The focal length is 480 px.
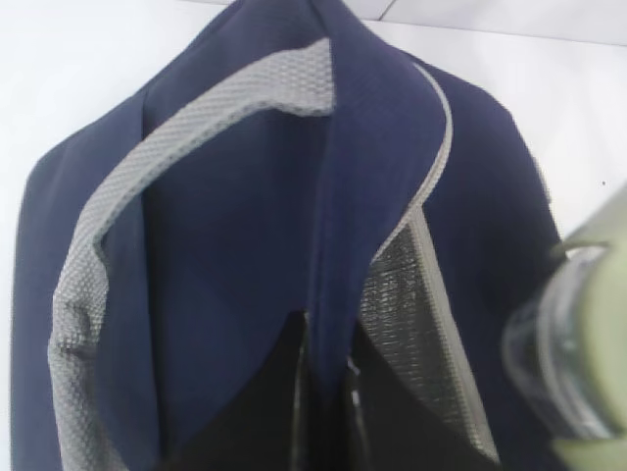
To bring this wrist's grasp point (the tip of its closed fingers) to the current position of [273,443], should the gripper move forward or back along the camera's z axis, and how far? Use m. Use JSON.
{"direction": "back", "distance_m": 0.054}

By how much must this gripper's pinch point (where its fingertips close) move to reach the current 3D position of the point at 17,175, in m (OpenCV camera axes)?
(-0.195, -0.061, 0.196)

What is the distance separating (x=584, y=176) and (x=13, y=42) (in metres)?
0.550

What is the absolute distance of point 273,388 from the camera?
0.082 metres

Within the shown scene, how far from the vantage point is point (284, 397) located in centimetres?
7.9

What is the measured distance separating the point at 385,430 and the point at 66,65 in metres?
0.367

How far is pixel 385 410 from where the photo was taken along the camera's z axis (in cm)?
7.6

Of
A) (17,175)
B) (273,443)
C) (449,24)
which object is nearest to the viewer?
(273,443)

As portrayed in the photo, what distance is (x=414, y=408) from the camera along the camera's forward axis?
7.7 centimetres

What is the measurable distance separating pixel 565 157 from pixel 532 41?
0.146 metres

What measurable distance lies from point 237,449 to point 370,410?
0.022m

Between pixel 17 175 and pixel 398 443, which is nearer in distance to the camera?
pixel 398 443

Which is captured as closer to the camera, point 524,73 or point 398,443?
point 398,443

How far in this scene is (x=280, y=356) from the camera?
93mm

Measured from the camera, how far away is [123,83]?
0.363 m

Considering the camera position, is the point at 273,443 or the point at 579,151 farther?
the point at 579,151

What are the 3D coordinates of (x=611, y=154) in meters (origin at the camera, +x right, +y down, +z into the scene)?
(0.347, -0.075, 0.565)

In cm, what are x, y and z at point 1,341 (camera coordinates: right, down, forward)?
(-18.2, 7.1, 28.4)

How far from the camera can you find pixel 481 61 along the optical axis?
1.730ft

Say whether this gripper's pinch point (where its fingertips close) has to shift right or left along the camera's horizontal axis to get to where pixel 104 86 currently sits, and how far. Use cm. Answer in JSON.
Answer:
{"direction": "left", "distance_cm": 15.5}

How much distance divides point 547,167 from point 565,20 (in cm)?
17.9

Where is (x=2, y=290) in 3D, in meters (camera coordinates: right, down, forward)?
(-0.187, 0.043, 0.293)

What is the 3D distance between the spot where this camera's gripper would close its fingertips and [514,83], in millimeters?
505

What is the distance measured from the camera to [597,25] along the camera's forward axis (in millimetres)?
573

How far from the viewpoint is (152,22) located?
0.388 meters

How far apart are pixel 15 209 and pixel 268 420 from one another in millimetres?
303

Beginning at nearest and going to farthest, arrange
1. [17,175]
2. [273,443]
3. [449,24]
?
[273,443], [17,175], [449,24]
